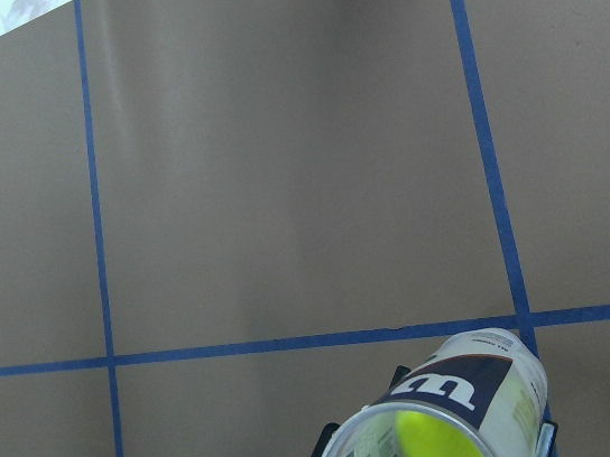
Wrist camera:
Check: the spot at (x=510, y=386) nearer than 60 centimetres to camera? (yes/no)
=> yes
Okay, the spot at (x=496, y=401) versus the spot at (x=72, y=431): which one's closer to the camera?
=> the spot at (x=496, y=401)
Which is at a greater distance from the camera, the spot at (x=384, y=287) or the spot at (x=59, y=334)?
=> the spot at (x=59, y=334)
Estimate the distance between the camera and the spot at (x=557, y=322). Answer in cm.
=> approximately 35.5 centimetres
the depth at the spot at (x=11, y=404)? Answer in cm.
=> approximately 60.8 centimetres
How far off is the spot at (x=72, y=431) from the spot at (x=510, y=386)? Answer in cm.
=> approximately 48.7 centimetres
